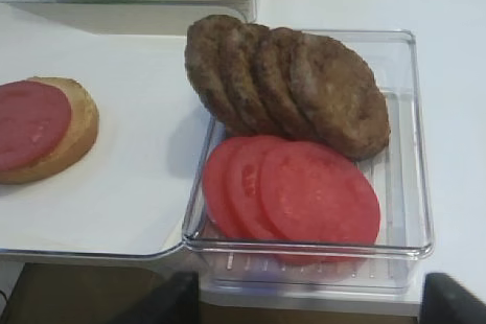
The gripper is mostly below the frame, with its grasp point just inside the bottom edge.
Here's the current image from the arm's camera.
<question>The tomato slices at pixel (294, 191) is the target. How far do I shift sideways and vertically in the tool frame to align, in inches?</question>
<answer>0.4 in to the left, 1.3 in down</answer>
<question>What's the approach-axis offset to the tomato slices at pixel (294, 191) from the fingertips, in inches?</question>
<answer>6.9 in</answer>
